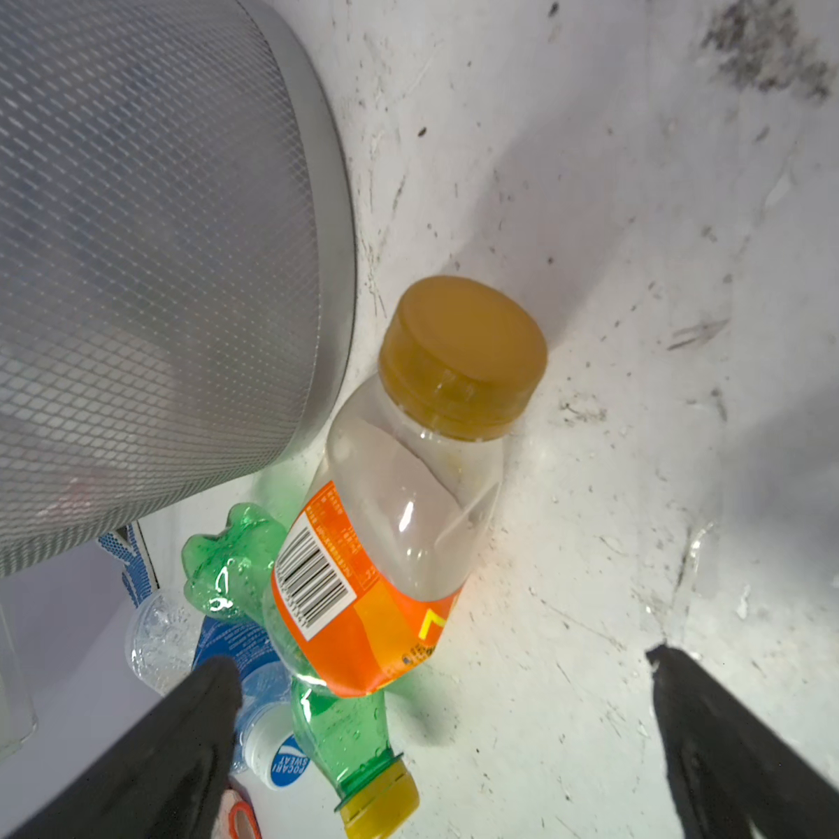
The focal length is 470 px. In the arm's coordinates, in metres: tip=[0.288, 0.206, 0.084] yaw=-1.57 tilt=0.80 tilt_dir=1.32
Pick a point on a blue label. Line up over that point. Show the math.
Blue label: at (287, 773)
Where the gripper would land: (592, 538)
Gap right in the image ≈ -0.128 m
Gap up in the image ≈ -0.160 m
Image right, in the arm's axes = (cos(yaw), sin(yaw)) = (cos(-1.57), sin(-1.57)) = (0.001, -1.000)
Image up, in the arm's axes = (-sin(yaw), cos(yaw)) = (1.000, 0.001)
Move = gap right × image right + gap up × image up = -0.128 × (0.001, -1.000) + (-0.160) × (1.000, 0.001) = (-0.160, 0.128) m
Goal = tip + move = (0.288, 0.206) + (-0.160, 0.128) = (0.128, 0.334) m
Length of the move = √((-0.160)² + 0.128²) = 0.205 m
Lined up before the move (within 0.02 m)? 0.205 ≥ 0.02, so no
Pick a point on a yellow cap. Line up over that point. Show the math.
Yellow cap: at (454, 368)
Where the gripper would land: (592, 538)
Gap right in the image ≈ -0.014 m
Gap up in the image ≈ 0.054 m
Image right, in the arm's axes = (cos(yaw), sin(yaw)) = (cos(-1.57), sin(-1.57)) = (0.001, -1.000)
Image up, in the arm's axes = (-sin(yaw), cos(yaw)) = (1.000, 0.001)
Move = gap right × image right + gap up × image up = -0.014 × (0.001, -1.000) + 0.054 × (1.000, 0.001) = (0.054, 0.014) m
Goal = tip + move = (0.288, 0.206) + (0.054, 0.014) = (0.342, 0.220) m
Length of the move = √(0.054² + 0.014²) = 0.056 m
Lined up before the move (within 0.02 m)? 0.056 ≥ 0.02, so no
